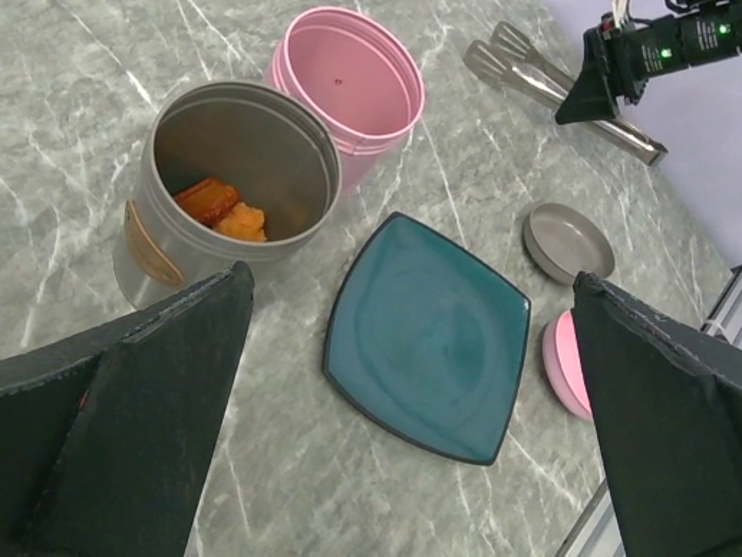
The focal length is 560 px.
* **the teal plate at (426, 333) approach depth from the fingertips:** 15.1 cm
